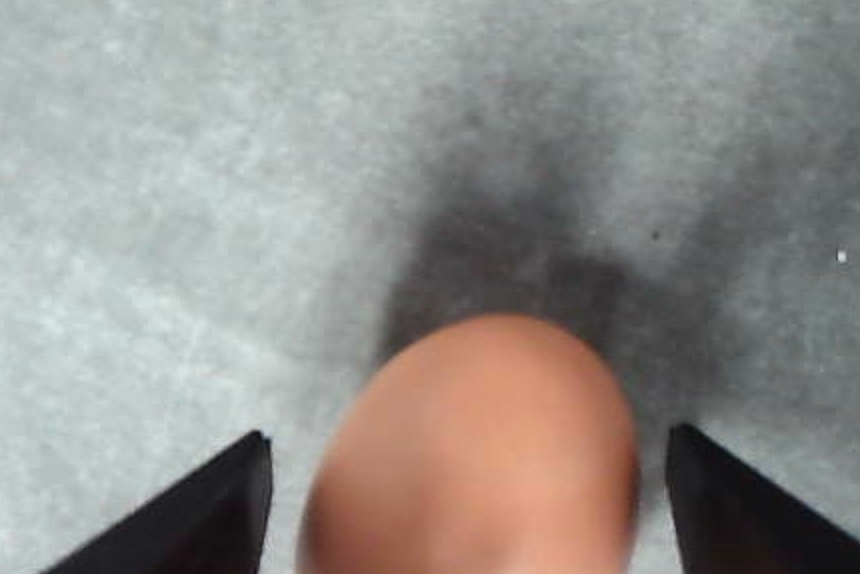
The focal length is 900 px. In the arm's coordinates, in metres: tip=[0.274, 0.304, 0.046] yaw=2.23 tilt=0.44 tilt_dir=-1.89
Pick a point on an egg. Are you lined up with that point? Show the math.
Egg: pixel (469, 513)
Where the gripper would land: (475, 457)
Gap right in the picture ≈ 0.004 m
Gap up in the picture ≈ -0.002 m
Picture right, in the arm's axes = (cos(yaw), sin(yaw)) = (cos(2.23), sin(2.23)) = (-0.612, 0.790)
Picture up, in the arm's axes = (-sin(yaw), cos(yaw)) = (-0.790, -0.612)
Move = gap right × picture right + gap up × picture up = 0.004 × (-0.612, 0.790) + (-0.002) × (-0.790, -0.612) = (-0.001, 0.004) m
Goal = tip + move = (0.274, 0.304) + (-0.001, 0.004) = (0.273, 0.308) m
Length of the move = √((-0.001)² + 0.004²) = 0.004 m
Lined up (within 0.02 m)? 0.004 < 0.02, so yes
